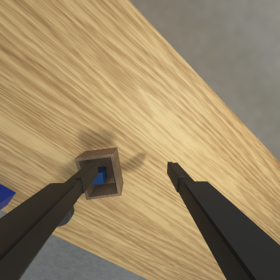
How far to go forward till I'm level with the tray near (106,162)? 11.8 cm
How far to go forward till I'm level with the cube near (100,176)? 8.7 cm
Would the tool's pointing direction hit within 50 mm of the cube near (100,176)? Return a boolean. false
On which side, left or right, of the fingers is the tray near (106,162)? left
